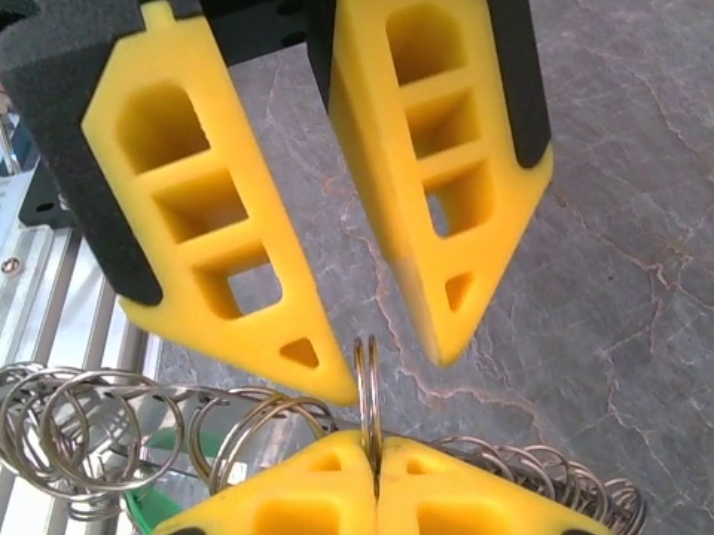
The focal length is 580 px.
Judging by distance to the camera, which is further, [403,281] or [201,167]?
[403,281]

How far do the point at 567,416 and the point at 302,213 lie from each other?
0.174 m

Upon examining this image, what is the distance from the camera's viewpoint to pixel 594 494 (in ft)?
0.698

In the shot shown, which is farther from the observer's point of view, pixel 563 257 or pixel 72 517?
pixel 563 257

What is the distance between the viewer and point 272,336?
0.088m

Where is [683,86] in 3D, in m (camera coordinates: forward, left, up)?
(0.332, -0.194, 0.108)

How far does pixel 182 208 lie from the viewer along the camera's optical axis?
0.088 m

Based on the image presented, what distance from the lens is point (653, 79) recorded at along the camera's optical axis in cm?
34.0

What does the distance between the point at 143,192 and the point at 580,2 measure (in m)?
0.411

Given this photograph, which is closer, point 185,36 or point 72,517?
point 185,36

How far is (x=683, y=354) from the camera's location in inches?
9.50

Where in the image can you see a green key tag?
(145, 508)

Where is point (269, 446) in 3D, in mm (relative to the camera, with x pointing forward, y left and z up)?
(246, 36, -74)

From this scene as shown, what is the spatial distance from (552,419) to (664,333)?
6.5 cm

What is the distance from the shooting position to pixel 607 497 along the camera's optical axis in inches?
8.24

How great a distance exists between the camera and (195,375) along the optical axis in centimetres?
28.0

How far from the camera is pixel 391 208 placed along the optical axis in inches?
3.67

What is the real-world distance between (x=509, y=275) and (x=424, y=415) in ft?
0.264
